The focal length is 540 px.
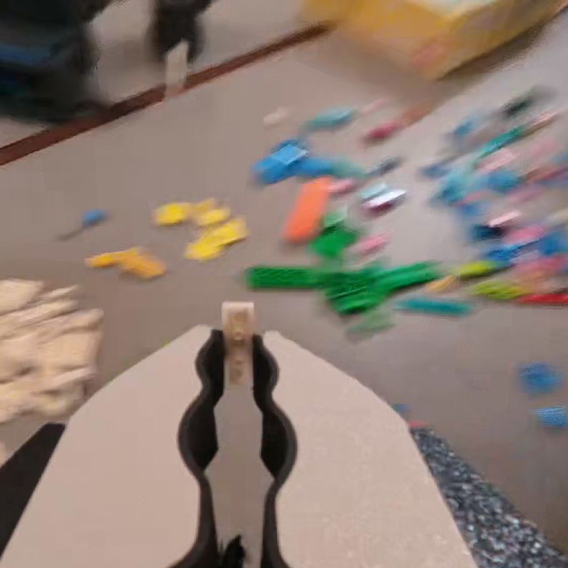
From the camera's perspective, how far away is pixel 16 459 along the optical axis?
0.080 meters

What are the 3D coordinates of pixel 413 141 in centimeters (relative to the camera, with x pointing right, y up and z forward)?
(11.1, 11.8, 52.3)

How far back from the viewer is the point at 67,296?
13.49 inches

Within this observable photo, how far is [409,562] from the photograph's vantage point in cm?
6.8

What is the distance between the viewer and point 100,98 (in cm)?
49.6

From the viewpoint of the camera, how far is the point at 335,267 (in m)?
0.397

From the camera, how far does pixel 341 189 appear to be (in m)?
0.455

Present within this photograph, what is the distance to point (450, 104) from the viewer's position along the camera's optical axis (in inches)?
22.65

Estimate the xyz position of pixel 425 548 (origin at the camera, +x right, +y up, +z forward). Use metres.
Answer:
(0.019, -0.036, 0.070)

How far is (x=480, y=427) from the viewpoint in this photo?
1.054 ft

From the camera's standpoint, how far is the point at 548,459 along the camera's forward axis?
1.026 feet
